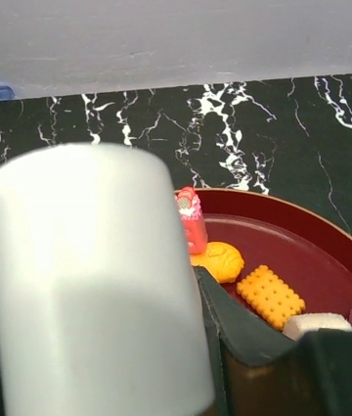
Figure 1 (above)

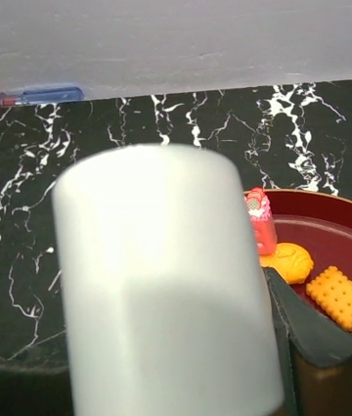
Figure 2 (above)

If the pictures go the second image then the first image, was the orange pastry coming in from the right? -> yes
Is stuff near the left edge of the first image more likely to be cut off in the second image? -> no
